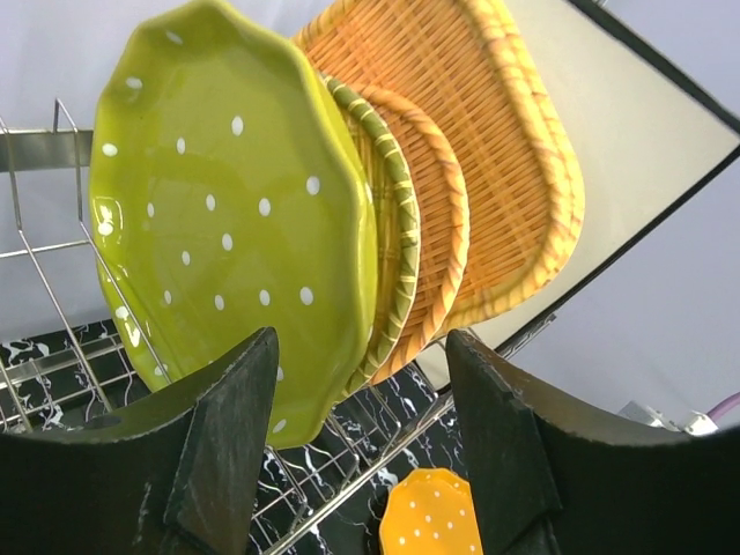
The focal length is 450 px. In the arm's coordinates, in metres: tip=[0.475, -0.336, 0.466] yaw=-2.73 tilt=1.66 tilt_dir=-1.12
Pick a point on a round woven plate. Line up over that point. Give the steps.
Round woven plate: pixel (382, 155)
Spot straight below the gripper: (342, 369)
Error right in the picture ≈ -0.004 m
Error up in the picture ≈ 0.084 m
Picture right, in the arm's axes = (cos(yaw), sin(yaw)) = (cos(-2.73), sin(-2.73)) = (-0.916, -0.400)
Picture up, in the arm's axes = (-sin(yaw), cos(yaw)) = (0.400, -0.916)
Move = error right × picture right + error up × picture up = -0.004 × (-0.916, -0.400) + 0.084 × (0.400, -0.916) = (0.037, -0.075) m
Goal = tip + move = (0.475, -0.336) + (0.037, -0.075) = (0.512, -0.411) m
Distance to move = √(0.037² + (-0.075)²) = 0.084 m
Lined up before moving (within 0.02 m)? 0.084 ≥ 0.02, so no
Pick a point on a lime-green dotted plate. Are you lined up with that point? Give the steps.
Lime-green dotted plate: pixel (232, 205)
Spot straight below the gripper: (342, 369)
Error right in the picture ≈ -0.054 m
Error up in the picture ≈ 0.072 m
Picture right, in the arm's axes = (cos(yaw), sin(yaw)) = (cos(-2.73), sin(-2.73)) = (-0.916, -0.400)
Picture up, in the arm's axes = (-sin(yaw), cos(yaw)) = (0.400, -0.916)
Move = error right × picture right + error up × picture up = -0.054 × (-0.916, -0.400) + 0.072 × (0.400, -0.916) = (0.078, -0.044) m
Goal = tip + move = (0.475, -0.336) + (0.078, -0.044) = (0.553, -0.380) m
Distance to move = √(0.078² + (-0.044)²) = 0.090 m
Lined up (within 0.02 m)? 0.090 ≥ 0.02, so no
